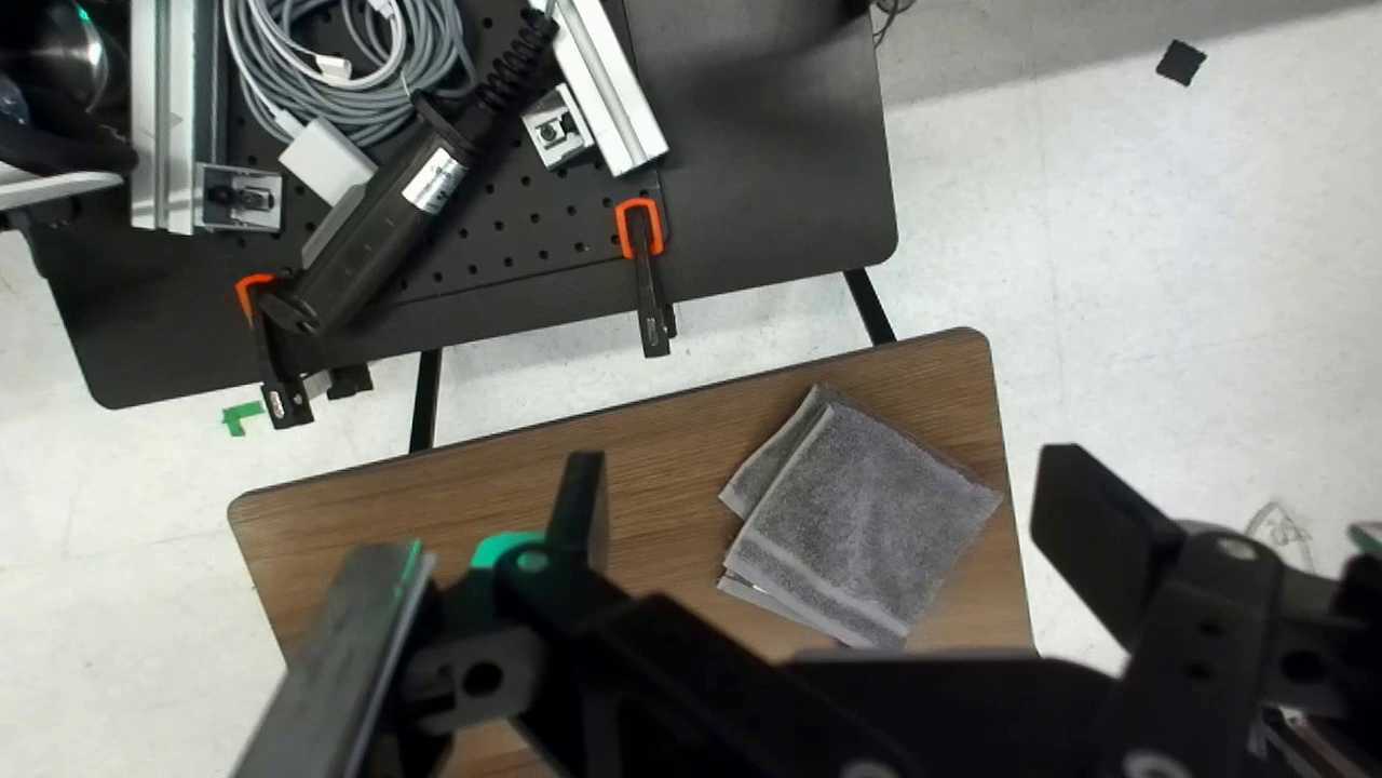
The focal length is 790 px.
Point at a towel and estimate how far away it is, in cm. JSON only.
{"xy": [864, 520], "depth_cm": 64.2}
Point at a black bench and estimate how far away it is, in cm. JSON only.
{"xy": [776, 141], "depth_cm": 59.4}
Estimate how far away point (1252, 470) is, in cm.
136.3
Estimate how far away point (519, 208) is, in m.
0.61
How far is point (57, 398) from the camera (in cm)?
136.2
